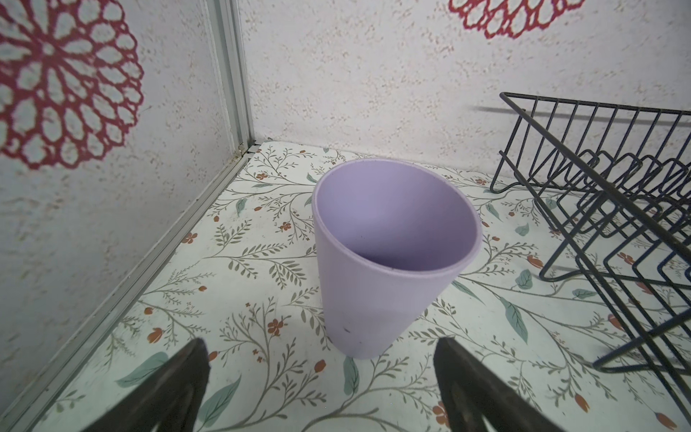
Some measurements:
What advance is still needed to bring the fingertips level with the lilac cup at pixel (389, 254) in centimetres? 10.1 centimeters
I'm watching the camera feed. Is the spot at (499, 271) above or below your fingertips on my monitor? above
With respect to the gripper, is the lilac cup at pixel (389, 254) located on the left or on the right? right
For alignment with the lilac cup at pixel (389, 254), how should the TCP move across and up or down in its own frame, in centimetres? right: 5.4 centimeters, down: 2.8 centimeters
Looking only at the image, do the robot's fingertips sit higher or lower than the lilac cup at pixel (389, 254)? lower
